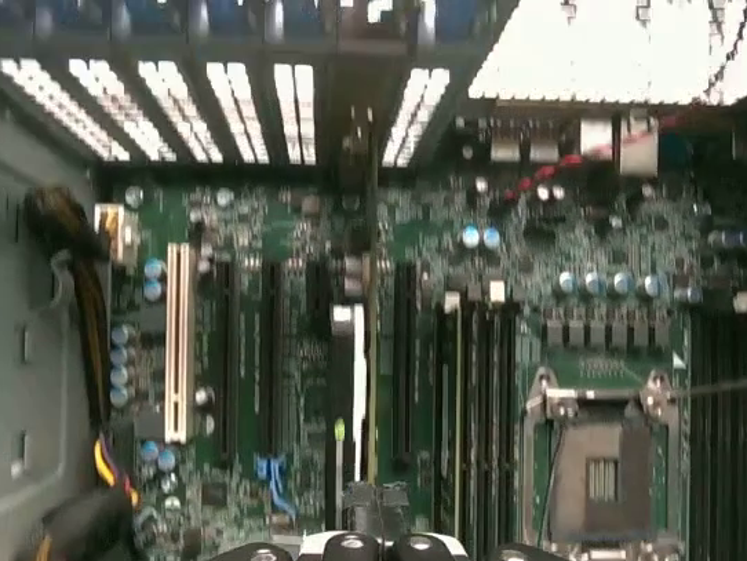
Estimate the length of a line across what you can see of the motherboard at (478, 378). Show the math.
Real size ≈ 28.1 cm
Edges: (113, 372), (710, 382)
Apparent size = √((710 - 113)² + (382 - 372)²) = 597 px
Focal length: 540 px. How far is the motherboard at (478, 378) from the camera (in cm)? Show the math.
Depth = focal length × real size / apparent size = 540 × 28.1 / 597 = 25.4 cm
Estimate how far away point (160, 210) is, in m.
0.25
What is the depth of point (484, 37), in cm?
14.9
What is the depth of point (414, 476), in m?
0.25
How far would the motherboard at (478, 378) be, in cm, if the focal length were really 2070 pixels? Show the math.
Depth = focal length × real size / apparent size = 2070 × 28.1 / 597 = 97.4 cm
